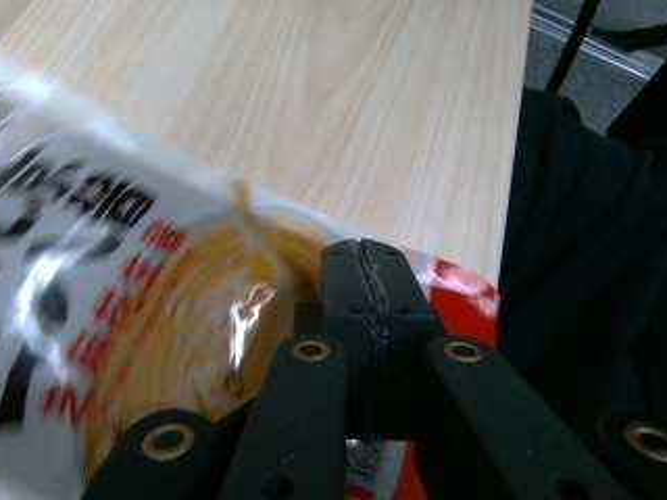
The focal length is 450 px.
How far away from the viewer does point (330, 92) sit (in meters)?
0.148

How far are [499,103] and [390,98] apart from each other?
0.041m

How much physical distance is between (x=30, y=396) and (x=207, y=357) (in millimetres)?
34

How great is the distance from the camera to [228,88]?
5.48 inches

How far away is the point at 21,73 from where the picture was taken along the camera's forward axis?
12.5cm

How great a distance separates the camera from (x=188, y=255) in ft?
0.329

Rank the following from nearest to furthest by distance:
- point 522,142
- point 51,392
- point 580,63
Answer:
point 51,392
point 522,142
point 580,63

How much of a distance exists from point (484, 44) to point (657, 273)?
0.139 m

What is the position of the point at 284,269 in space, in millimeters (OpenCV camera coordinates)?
(-11, 4, 102)

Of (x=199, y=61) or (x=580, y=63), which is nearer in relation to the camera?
(x=199, y=61)

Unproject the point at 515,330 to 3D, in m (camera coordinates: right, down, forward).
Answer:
(0.087, 0.039, 0.220)

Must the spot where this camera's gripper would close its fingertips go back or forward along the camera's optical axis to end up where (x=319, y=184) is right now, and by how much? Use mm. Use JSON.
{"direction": "forward", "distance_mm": 21}

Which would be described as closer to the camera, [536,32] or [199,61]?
[199,61]

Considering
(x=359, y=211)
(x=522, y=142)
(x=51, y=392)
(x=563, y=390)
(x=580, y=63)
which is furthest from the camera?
(x=580, y=63)

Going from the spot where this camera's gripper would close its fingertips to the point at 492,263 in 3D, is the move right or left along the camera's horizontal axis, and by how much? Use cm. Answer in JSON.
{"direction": "right", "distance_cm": 4.2}

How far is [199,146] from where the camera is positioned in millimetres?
130

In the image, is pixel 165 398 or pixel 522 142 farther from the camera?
pixel 522 142

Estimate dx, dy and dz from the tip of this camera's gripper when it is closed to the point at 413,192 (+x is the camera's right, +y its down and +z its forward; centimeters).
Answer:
(1.9, -2.5, 2.8)

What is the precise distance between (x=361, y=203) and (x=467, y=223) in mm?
34

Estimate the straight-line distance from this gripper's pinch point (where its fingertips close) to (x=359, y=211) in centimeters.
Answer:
2.8

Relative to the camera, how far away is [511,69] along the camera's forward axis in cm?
17.0

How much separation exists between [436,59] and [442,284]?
95 mm

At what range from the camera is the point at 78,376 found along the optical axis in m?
0.087

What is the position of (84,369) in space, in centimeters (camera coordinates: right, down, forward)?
(-4.9, 2.4, 8.7)

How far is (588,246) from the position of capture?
0.233m

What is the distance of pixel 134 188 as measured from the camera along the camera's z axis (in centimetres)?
10.9
